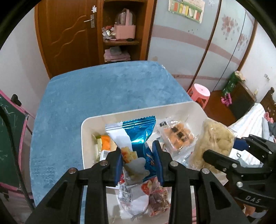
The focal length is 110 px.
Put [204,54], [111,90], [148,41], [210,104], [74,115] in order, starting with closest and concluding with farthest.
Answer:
[74,115] → [111,90] → [148,41] → [204,54] → [210,104]

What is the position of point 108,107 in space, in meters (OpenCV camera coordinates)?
(-0.093, -0.029, 0.342)

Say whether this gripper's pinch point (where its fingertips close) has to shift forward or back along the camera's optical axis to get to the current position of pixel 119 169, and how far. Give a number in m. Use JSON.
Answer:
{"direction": "back", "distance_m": 0.052}

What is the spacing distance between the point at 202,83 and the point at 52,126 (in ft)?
5.81

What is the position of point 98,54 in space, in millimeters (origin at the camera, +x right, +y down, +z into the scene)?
(-538, -854, 1207)

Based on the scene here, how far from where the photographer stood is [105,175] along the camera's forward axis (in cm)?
6.5

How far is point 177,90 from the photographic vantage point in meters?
0.44

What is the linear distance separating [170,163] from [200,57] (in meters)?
1.35

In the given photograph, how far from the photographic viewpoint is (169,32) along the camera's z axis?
0.66 m

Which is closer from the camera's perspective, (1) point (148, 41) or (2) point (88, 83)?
(2) point (88, 83)

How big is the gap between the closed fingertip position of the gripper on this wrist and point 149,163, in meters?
0.04

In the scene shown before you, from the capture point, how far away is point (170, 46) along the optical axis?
791 mm

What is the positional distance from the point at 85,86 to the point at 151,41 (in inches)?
26.84

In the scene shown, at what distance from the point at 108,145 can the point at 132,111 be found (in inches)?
3.71

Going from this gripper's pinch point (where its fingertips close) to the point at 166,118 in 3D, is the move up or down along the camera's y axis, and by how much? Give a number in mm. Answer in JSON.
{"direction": "up", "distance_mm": 31}

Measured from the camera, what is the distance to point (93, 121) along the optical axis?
0.728 ft

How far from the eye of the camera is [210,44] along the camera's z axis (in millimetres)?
788

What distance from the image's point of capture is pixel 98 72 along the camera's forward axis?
1.535 ft

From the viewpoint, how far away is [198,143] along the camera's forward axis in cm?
12.6

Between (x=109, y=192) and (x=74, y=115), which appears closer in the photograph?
(x=109, y=192)

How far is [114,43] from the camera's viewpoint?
0.72 meters

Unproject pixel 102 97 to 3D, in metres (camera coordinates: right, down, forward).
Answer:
(-0.128, -0.069, 0.368)

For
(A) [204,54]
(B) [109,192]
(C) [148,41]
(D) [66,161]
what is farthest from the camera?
(A) [204,54]

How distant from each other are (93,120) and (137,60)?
853mm

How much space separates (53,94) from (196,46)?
4.223ft

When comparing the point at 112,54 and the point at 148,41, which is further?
the point at 112,54

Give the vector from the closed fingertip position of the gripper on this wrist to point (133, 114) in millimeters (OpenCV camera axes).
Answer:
(-8, -40, 111)
